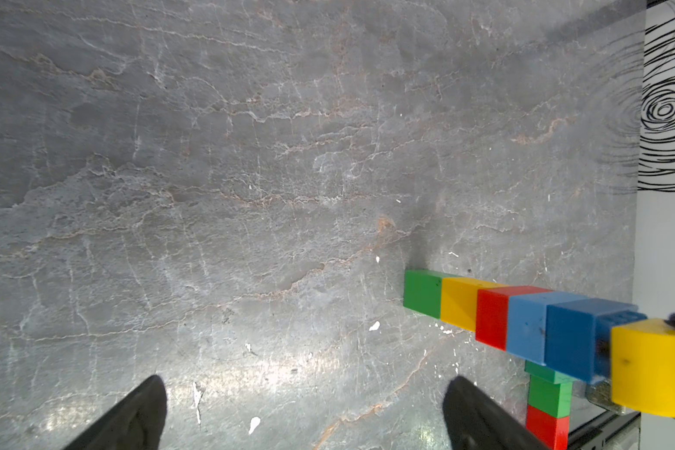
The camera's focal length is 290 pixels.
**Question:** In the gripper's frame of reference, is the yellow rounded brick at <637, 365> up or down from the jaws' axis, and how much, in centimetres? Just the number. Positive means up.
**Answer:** -2.6

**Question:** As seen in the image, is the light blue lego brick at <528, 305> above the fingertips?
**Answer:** yes

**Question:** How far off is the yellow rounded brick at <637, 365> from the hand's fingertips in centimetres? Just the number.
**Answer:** 15.5

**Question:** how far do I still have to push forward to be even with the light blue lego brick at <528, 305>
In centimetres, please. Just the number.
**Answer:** 6.4

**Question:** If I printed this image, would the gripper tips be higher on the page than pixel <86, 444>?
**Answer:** yes

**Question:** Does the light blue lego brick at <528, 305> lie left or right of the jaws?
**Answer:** right

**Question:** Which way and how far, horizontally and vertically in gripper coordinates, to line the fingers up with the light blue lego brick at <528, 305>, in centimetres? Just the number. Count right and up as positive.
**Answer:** [12.6, -2.6]

